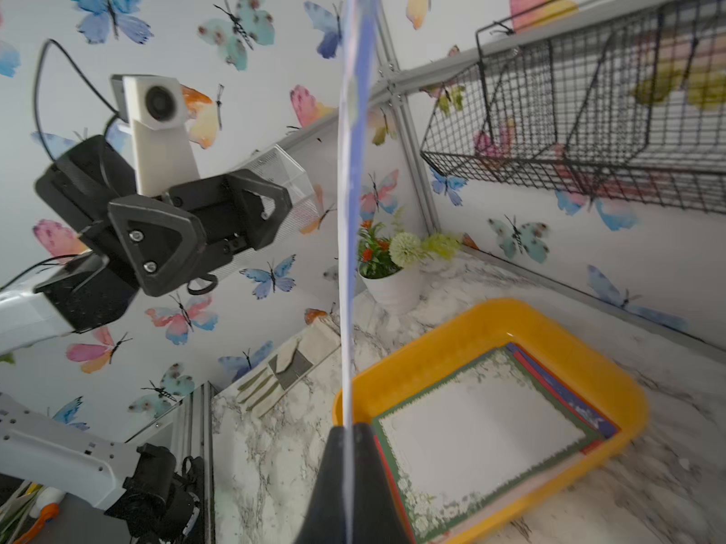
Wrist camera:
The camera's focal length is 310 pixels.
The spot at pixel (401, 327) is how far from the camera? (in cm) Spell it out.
sixty-six centimetres
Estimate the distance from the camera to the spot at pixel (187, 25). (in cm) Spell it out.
fifty-three centimetres
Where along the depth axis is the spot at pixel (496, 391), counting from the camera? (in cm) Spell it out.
forty-seven centimetres
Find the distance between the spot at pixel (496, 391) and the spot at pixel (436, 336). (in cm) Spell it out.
eleven centimetres
